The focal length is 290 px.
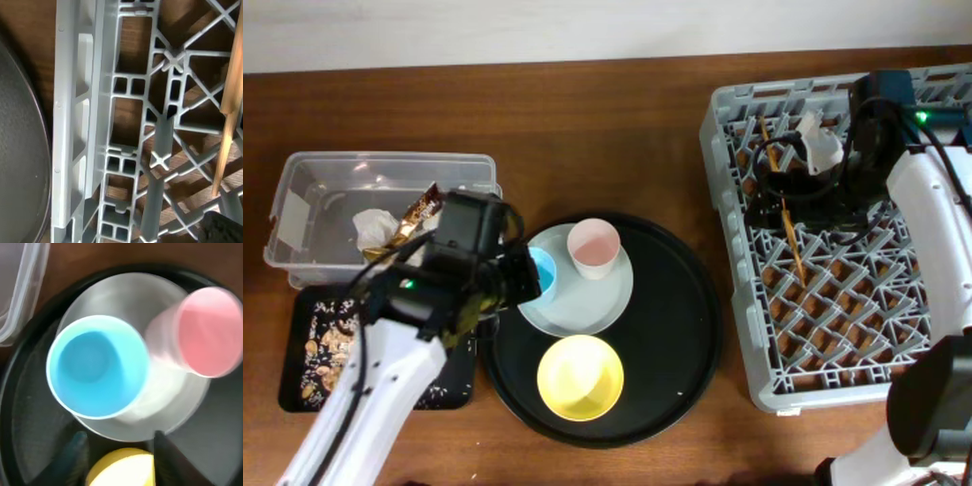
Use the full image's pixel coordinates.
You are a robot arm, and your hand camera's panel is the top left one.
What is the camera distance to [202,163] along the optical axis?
0.750 ft

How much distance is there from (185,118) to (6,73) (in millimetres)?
167

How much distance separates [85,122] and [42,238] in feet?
0.541

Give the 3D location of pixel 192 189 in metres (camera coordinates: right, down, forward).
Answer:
(0.057, 0.057, 0.259)

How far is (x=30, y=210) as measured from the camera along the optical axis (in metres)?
0.298

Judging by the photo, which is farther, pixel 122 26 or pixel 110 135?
pixel 110 135

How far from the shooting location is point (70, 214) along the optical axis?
0.599 ft

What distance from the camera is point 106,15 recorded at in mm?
191

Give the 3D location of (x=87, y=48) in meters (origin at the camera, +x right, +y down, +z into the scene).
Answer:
(-0.020, -0.044, 0.171)

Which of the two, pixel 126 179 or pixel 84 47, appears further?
pixel 126 179

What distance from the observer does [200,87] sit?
217 millimetres

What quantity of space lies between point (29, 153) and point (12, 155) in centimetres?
2.1

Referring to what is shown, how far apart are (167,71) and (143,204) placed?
4.60 inches

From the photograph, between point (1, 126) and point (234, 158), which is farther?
point (1, 126)

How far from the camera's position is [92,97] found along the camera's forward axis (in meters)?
0.191

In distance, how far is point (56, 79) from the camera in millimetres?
151

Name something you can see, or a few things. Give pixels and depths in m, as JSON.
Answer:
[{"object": "chopsticks", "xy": [237, 76], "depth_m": 0.207}]

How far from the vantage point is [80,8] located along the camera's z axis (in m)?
0.151
